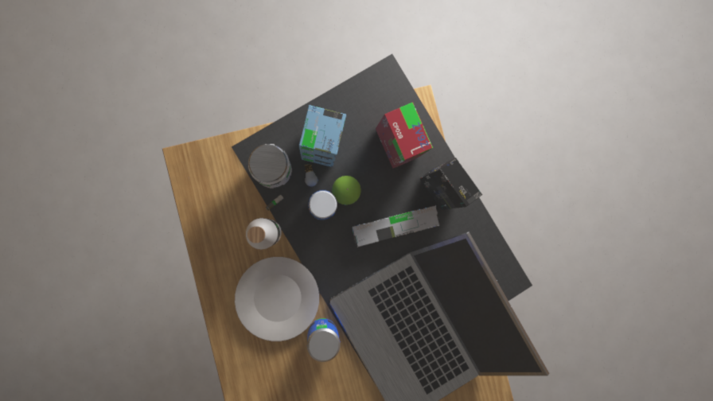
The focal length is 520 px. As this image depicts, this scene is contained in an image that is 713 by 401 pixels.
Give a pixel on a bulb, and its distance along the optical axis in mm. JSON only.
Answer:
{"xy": [310, 176], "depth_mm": 1140}

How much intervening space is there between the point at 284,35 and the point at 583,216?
1.295m

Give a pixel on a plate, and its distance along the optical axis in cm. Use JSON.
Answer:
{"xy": [277, 298], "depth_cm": 114.3}

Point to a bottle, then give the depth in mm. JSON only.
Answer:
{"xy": [262, 233], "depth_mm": 923}

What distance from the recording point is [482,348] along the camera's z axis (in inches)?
43.79

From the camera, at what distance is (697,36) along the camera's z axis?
79.83 inches

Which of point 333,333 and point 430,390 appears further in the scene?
point 430,390

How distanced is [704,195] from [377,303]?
1.562 meters

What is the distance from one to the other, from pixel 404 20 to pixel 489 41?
0.331 meters

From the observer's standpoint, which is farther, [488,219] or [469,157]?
[469,157]

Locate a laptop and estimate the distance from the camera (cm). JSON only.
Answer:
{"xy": [434, 323], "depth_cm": 116.0}

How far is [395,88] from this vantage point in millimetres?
1190

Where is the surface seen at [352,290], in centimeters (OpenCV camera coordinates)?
(-1.0, 19.9, 114.9)

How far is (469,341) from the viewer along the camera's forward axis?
1.138 metres

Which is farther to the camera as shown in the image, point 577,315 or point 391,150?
point 577,315

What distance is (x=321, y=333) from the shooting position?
40.65 inches

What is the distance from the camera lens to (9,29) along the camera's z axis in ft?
5.970

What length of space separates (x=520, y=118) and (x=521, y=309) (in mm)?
706

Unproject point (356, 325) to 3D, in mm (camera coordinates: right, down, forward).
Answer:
(1, 275, 1146)

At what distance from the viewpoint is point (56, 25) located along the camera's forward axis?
183.3 cm

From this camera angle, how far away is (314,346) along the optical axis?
1.030m
